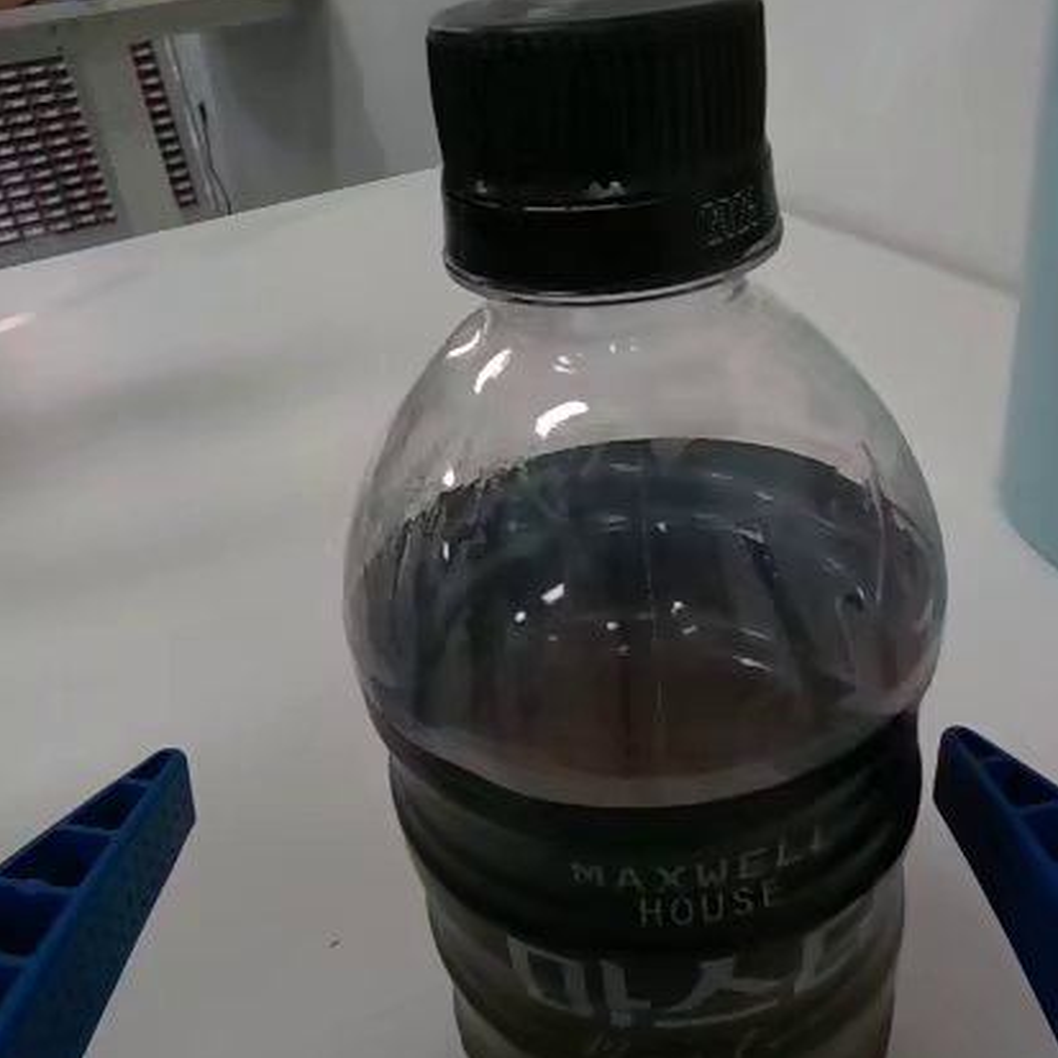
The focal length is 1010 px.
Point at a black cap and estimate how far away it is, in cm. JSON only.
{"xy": [646, 131], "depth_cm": 8.1}
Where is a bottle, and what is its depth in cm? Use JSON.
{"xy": [644, 634], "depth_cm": 9.2}
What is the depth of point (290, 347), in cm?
51.3
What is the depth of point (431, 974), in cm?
20.9
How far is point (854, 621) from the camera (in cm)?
9.8
